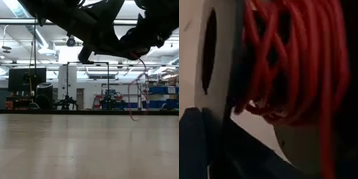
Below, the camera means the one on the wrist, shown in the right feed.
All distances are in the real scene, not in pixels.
Report the point-to-point distance between the spot at (310, 59) and the spot at (288, 47).
Answer:
0.7 cm
Tell me: the spot at (305, 77) or the spot at (186, 88), which is nearer the camera?
(A) the spot at (305, 77) (B) the spot at (186, 88)
Answer:
(A) the spot at (305, 77)
Checking: how far is the spot at (186, 88) from the spot at (330, 113)?
(A) 4.9 cm (B) 10.5 cm (C) 22.7 cm
Answer:
(C) 22.7 cm
What's the range from the camera to the spot at (330, 113)?
(A) 1.8 cm (B) 5.9 cm (C) 3.3 cm (D) 10.8 cm
Answer:
(D) 10.8 cm
How far does the spot at (262, 96) lie from the point of view of this shot?
(A) 5.6 cm (B) 20.3 cm (C) 10.7 cm
Answer:
(C) 10.7 cm
